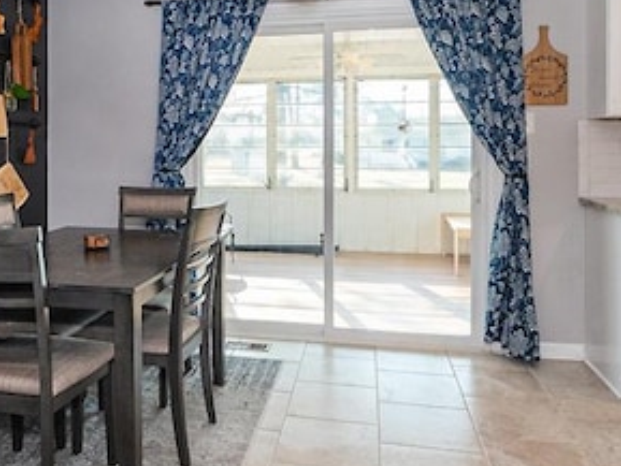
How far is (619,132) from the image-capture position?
3.80 m

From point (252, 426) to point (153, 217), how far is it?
121 cm

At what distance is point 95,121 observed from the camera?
4073 mm

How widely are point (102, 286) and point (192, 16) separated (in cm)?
240

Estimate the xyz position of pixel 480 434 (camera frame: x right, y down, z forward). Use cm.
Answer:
(70, 84, 299)

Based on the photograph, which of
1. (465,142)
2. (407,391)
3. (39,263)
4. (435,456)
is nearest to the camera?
(39,263)

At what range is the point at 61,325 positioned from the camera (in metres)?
2.65

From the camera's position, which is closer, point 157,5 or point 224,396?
point 224,396

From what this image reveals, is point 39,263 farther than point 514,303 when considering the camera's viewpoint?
No

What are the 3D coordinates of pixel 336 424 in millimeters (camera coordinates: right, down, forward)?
(89, 836, 3002)

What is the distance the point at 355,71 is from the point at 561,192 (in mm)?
1389

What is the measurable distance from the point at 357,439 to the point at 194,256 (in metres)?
1.07

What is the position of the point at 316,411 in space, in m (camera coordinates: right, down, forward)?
(0.00, 0.82, 3.12)

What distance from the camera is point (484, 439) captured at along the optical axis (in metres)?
2.96

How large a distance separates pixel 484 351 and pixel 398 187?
3.56 ft

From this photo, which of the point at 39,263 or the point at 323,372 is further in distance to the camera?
the point at 323,372

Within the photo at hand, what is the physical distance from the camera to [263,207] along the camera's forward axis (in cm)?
423

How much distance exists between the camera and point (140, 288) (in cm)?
210

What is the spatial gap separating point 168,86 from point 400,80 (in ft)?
4.87

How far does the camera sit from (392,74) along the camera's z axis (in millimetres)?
4013

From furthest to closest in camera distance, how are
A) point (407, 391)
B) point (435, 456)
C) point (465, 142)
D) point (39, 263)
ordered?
point (465, 142) → point (407, 391) → point (435, 456) → point (39, 263)

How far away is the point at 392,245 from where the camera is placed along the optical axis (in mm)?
4283

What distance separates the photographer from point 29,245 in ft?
5.99
